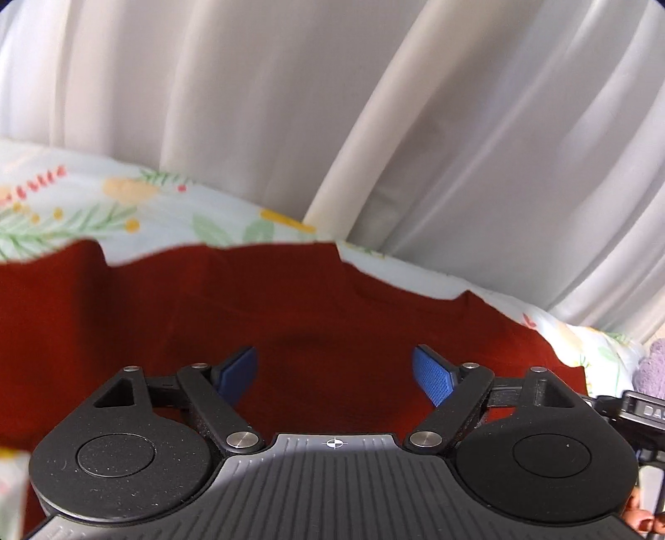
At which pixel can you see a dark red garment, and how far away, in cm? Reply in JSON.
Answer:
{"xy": [316, 316], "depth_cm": 21.6}

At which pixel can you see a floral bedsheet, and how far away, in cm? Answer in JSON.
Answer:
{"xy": [125, 208], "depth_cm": 22.3}

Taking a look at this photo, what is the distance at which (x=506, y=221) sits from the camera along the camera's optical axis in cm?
37.3

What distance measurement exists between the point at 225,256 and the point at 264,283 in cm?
3.7

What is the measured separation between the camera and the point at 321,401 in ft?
0.56

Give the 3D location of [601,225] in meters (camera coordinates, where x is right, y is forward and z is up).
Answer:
(0.424, 0.360, 0.077)

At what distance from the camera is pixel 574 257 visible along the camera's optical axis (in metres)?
0.41

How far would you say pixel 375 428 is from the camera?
0.562ft

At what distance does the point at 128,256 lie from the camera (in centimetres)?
19.5

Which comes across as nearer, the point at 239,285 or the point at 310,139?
the point at 239,285

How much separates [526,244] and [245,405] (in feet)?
1.40

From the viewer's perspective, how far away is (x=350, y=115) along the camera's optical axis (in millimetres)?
279

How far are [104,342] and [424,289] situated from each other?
10.77 inches

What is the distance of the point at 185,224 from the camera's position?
24.1 centimetres

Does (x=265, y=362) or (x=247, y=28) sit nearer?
(x=265, y=362)

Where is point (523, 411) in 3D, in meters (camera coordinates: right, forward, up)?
(0.048, 0.064, -0.035)

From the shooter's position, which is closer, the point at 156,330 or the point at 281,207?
the point at 156,330

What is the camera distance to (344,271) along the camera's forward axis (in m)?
0.26
